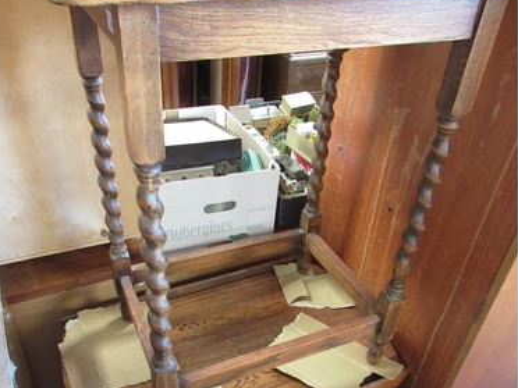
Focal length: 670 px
Input: Quick one: is the cardboard box at 219,195 under 0.8 feet wide?
A. Yes
B. No
Output: B.
Input: the depth at the cardboard box at 219,195?
A. 5.5 feet
B. 11.9 feet
Output: A.
